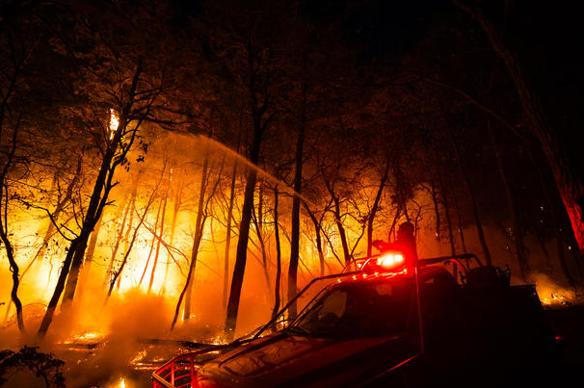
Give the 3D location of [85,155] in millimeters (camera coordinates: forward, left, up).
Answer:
(15155, 10879, 2031)

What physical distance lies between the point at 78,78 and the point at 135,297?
16.2m

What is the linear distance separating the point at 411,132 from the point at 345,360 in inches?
662

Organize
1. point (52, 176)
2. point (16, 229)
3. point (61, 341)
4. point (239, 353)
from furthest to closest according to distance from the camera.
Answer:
1. point (16, 229)
2. point (52, 176)
3. point (61, 341)
4. point (239, 353)

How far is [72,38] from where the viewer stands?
8.10 metres

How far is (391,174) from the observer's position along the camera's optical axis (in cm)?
1876

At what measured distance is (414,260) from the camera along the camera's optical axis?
9.95 ft

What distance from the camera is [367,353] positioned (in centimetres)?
266

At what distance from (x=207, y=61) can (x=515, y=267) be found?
27.7m

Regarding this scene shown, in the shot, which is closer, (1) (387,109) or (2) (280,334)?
(2) (280,334)

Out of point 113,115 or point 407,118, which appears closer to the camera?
point 113,115

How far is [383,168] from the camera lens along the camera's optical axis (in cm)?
1693

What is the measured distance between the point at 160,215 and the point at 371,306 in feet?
84.1

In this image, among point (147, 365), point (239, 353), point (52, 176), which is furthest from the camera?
point (52, 176)

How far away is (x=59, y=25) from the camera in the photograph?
22.8 ft

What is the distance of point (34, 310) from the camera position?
12990 mm

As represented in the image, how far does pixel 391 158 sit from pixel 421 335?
14.3 metres

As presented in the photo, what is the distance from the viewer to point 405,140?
16677 millimetres

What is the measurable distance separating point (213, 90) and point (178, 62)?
168 centimetres

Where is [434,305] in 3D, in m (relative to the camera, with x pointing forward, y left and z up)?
(3.27, -1.62, -1.28)

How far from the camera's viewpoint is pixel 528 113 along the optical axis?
561 centimetres

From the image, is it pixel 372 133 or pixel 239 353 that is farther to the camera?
pixel 372 133

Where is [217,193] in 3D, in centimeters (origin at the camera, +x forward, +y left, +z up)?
(1928, 500, 7)
